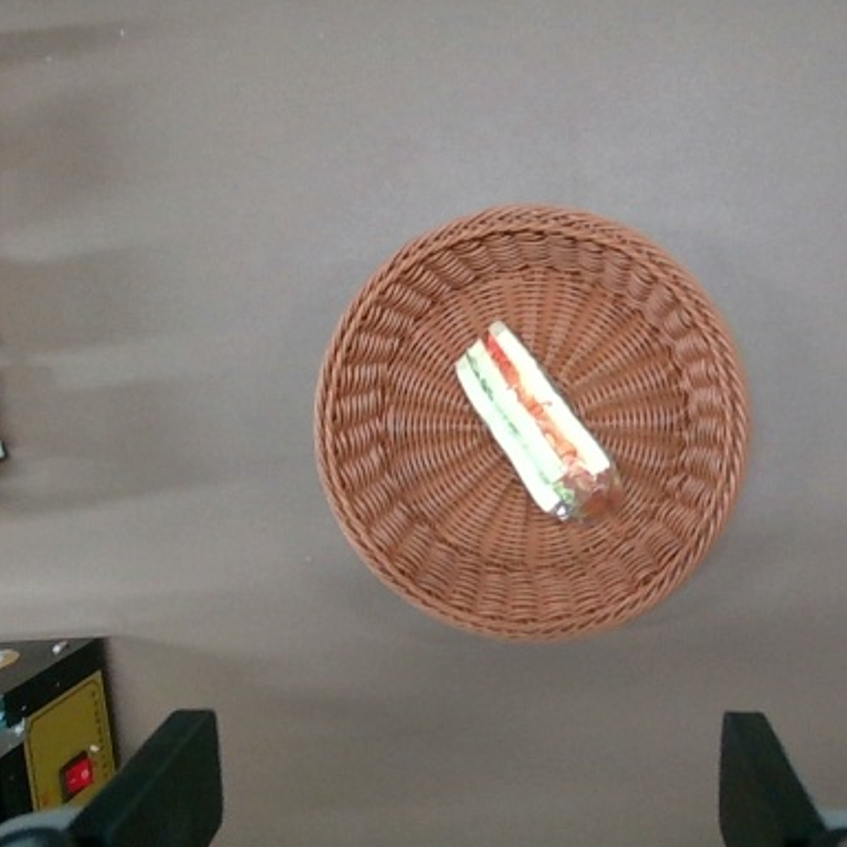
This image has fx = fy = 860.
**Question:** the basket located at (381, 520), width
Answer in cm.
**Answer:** about 29.2 cm

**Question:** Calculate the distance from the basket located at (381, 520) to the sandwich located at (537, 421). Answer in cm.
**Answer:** about 14.5 cm

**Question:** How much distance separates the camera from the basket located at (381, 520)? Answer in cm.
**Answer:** about 60.9 cm

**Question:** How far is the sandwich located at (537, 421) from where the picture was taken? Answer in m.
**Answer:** about 0.547 m

